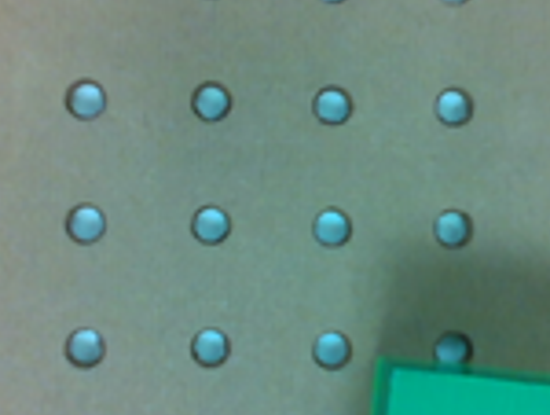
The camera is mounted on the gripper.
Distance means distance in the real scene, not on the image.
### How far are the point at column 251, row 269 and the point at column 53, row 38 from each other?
Close to 6.1 cm.

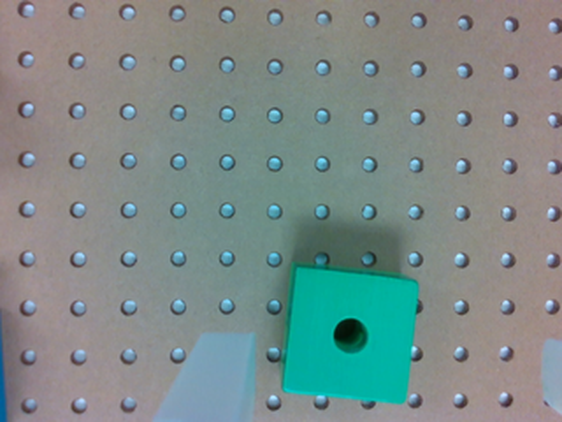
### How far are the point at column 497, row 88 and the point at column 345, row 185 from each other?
Close to 9.7 cm.

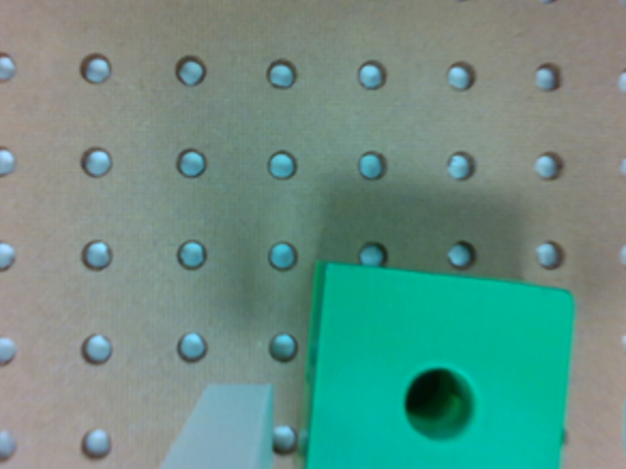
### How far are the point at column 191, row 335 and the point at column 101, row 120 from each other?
Close to 6.3 cm.

